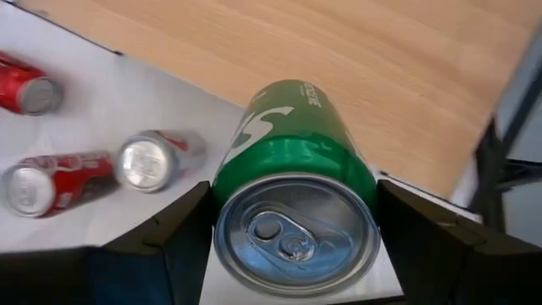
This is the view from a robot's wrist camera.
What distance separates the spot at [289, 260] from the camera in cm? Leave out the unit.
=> 9.1
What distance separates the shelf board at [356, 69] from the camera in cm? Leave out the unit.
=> 23.2
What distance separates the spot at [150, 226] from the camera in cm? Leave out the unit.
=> 6.9
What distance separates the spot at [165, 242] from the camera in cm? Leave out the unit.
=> 6.1
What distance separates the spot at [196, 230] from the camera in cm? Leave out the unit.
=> 7.9
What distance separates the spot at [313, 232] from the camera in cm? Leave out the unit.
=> 8.7
